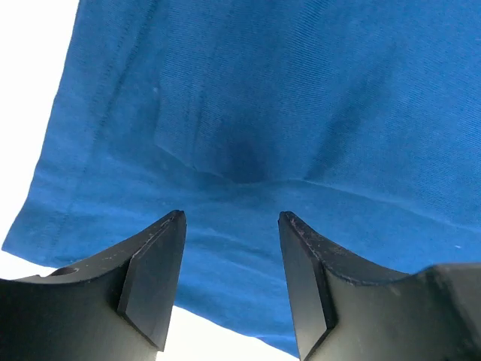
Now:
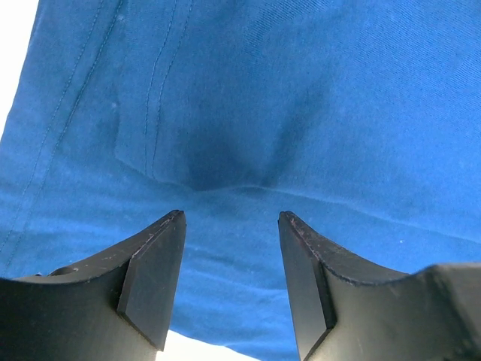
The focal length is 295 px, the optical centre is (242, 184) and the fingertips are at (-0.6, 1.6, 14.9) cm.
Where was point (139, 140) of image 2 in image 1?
[179, 127]
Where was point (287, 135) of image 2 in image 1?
[339, 126]
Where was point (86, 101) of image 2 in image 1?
[127, 85]
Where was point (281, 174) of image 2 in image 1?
[328, 168]
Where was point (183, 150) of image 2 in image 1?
[225, 139]
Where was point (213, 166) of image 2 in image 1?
[256, 157]
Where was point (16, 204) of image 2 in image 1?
[61, 186]
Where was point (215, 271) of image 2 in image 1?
[251, 264]
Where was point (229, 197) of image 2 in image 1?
[271, 190]
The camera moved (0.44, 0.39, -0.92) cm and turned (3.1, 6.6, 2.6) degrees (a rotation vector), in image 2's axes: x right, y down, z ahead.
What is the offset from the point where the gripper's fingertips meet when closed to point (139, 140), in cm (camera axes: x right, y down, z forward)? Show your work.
Same point in image 1: (179, 127)
Lens distortion: small
Without the rotation = (179, 127) rotated by (-3.1, -6.6, -2.6) degrees = (141, 146)
Shift in y = 146 − 140 = 6 px, too small to triangulate
Estimated depth ≈ 15.0 cm
Right of the camera = (x − centre x) × depth / focal length = (139 − 242) × 15.0 / 295 = -5.2 cm
Down from the camera = (y − centre y) × depth / focal length = (140 − 184) × 15.0 / 295 = -2.2 cm
Offset = (right, down, depth) − fingertips = (-5.2, -2.2, 15.0) − (-0.6, 1.6, 14.9) = (-4.6, -3.8, 0.1) cm
Would the fingertips close on that exact spot? no
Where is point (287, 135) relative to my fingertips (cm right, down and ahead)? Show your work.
Same point in image 1: (339, 126)
Lens distortion: small
Without the rotation = (339, 126) rotated by (-3.1, -6.6, -2.6) degrees = (300, 140)
Shift in x = 300 − 287 = 13 px
Pixels from centre = 300 − 242 = 58 px
Depth = (focal length × move right − pixels from centre × move ahead) / shift = (295 × 0.44 − 58 × (-0.92)) / 13 = (129.8 − (-53.36)) / 13 = 183.16 / 13 = 14.1 cm
Right of the camera = (x − centre x) × depth / focal length = (287 − 242) × 14.1 / 295 = 2.2 cm
Down from the camera = (y − centre y) × depth / focal length = (135 − 184) × 14.1 / 295 = -2.3 cm
Offset = (right, down, depth) − fingertips = (2.2, -2.3, 14.1) − (-0.6, 1.6, 14.9) = (2.8, -3.9, -0.8) cm
Would the fingertips close on that exact spot? no
